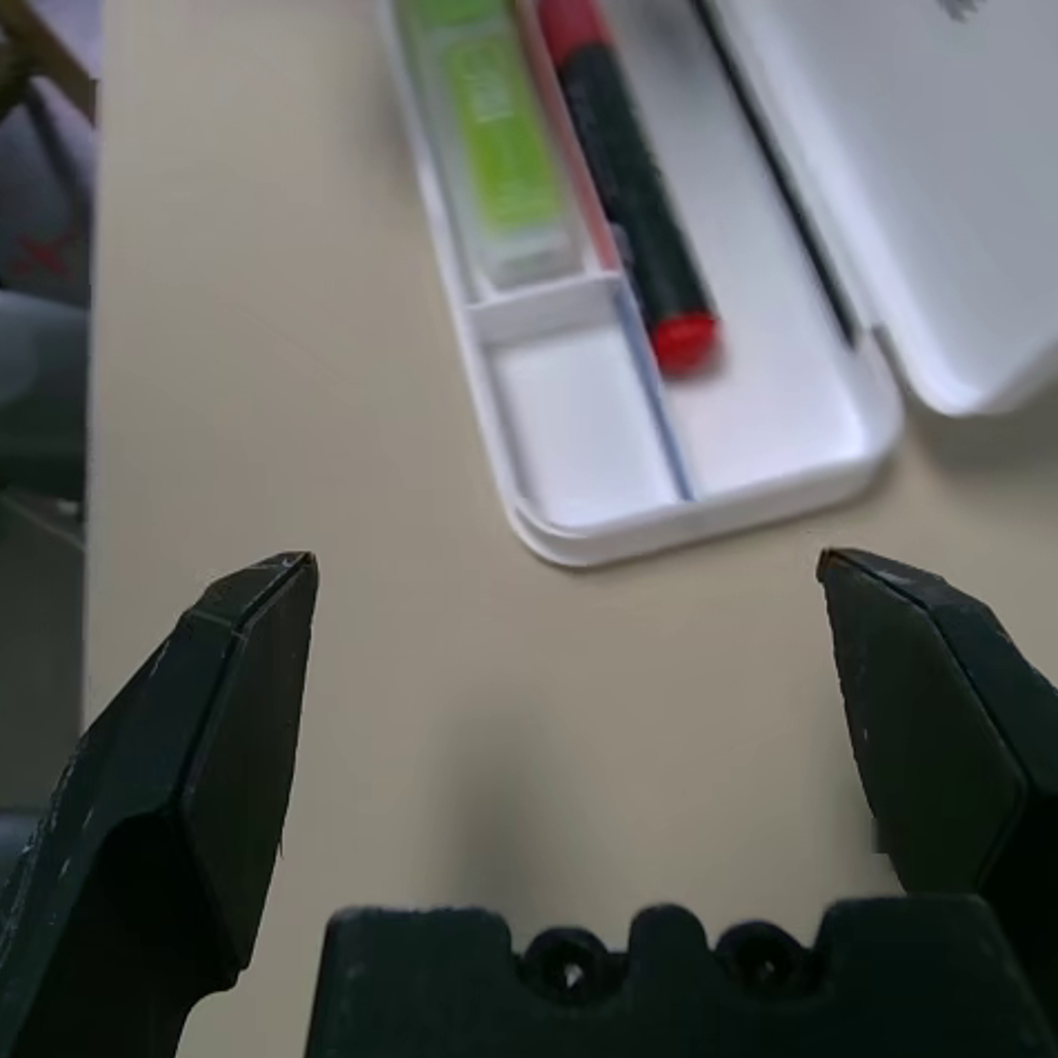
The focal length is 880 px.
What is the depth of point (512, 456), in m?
0.200
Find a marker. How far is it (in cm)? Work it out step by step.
Position in the image: (676, 305)
Opposite edges: (599, 192), (658, 171)
Size in pixels = √((658 - 599)² + (192 - 171)²) = 63 px
Actual size ≈ 1.5 cm
Depth = focal length · actual size / size in pixels = 880 · 1.5 / 63 = 21.0 cm
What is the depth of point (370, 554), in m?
0.198
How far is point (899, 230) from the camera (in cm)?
18.8
